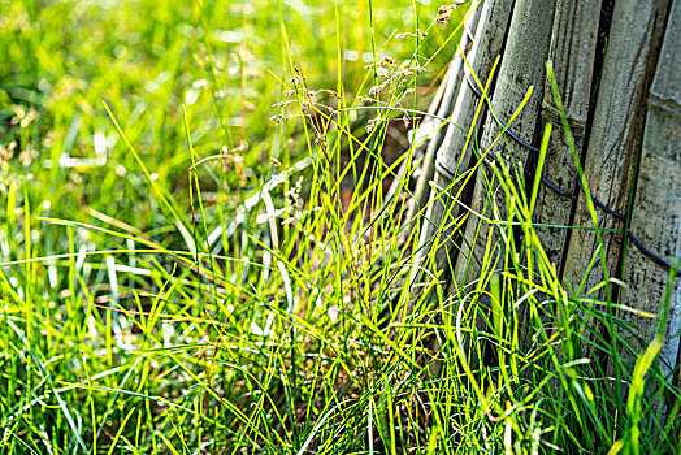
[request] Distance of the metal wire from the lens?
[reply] 84.2 cm
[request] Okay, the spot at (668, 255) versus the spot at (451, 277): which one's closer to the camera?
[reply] the spot at (668, 255)
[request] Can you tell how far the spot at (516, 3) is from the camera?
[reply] 84.1 cm
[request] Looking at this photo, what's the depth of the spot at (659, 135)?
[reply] 77.6 cm
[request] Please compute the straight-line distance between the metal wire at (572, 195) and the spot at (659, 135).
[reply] 9.7 cm
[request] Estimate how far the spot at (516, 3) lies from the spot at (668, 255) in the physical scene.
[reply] 25.2 cm
